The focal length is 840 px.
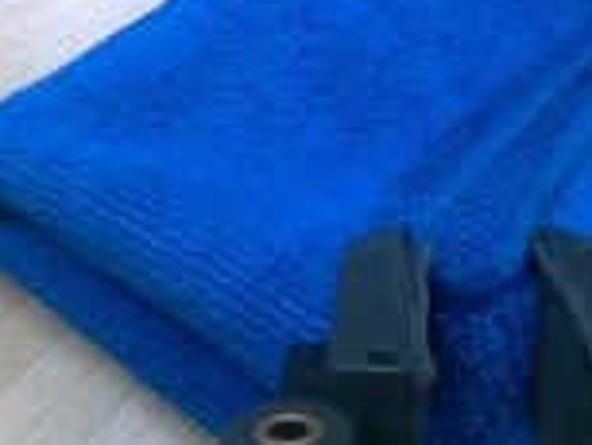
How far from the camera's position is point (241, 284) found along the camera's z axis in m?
0.119

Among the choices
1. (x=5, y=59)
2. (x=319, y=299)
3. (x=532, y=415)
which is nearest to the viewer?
(x=532, y=415)

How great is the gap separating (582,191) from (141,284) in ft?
0.232

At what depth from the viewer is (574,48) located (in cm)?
17.8

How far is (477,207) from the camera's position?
106 mm

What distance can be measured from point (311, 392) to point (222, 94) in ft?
0.308

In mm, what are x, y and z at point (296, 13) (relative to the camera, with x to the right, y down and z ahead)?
(1, -43, 177)

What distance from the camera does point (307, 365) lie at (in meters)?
0.085

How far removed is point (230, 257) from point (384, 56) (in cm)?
6.7

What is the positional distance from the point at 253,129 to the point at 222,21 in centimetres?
2.7

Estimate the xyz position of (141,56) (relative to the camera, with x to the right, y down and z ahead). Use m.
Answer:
(-0.029, -0.032, 0.166)

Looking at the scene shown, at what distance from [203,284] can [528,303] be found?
0.048 m

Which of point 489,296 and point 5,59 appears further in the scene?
point 5,59

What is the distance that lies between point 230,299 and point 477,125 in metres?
0.072

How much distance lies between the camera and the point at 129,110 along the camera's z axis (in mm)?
158

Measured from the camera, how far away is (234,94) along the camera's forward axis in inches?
6.48

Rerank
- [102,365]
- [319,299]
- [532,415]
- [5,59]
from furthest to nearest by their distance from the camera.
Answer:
[5,59]
[102,365]
[319,299]
[532,415]

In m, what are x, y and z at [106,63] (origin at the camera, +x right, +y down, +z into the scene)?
(-0.035, -0.030, 0.164)

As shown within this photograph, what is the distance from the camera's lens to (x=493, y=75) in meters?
0.172

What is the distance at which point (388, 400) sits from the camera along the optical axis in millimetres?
73

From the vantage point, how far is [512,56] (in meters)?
0.176

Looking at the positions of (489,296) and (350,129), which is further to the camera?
(350,129)

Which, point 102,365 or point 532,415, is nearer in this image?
point 532,415
